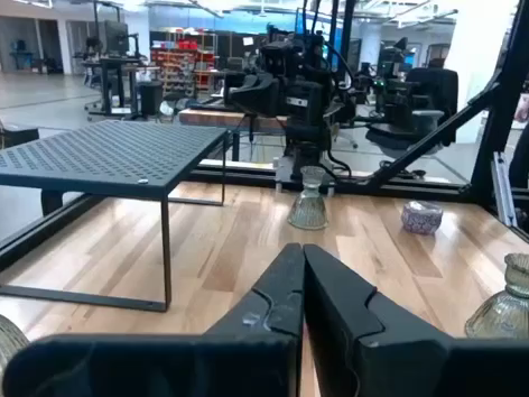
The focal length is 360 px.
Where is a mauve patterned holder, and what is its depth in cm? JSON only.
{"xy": [421, 213], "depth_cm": 58.5}
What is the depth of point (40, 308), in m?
0.364
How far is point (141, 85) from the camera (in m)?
3.595
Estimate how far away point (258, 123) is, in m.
1.749
